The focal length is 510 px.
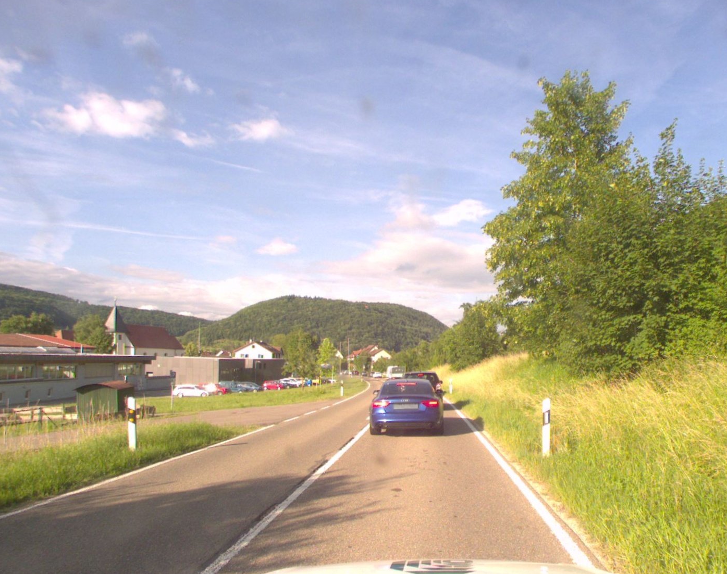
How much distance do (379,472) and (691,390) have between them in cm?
645

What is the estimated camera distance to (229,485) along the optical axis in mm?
6872

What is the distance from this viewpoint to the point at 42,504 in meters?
6.17

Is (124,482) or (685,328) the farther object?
(685,328)

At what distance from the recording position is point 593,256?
16.2 m

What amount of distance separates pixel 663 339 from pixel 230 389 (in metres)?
57.5

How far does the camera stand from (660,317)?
14.0 meters

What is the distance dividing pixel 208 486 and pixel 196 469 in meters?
1.44

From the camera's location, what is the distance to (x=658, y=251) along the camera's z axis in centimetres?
1443

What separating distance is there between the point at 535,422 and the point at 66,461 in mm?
9496

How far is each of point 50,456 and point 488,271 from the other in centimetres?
2116

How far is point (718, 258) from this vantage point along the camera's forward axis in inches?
570

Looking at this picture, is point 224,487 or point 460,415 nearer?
point 224,487

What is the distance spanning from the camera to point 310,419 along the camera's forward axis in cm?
1697

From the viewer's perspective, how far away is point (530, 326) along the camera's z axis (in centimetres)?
2280

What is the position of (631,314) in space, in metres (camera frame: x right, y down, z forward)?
(8.54, 0.80, 15.16)

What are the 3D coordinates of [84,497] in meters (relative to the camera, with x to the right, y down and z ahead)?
(-3.39, 2.58, 6.36)

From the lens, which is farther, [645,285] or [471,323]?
[471,323]

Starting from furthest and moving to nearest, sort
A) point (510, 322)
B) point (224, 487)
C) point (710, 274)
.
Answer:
point (510, 322) > point (710, 274) > point (224, 487)

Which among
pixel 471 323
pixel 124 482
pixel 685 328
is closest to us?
pixel 124 482

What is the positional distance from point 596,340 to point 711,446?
35.4 feet

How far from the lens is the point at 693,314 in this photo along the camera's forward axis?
49.2ft

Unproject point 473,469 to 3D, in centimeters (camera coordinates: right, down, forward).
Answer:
(173, 278, 740)
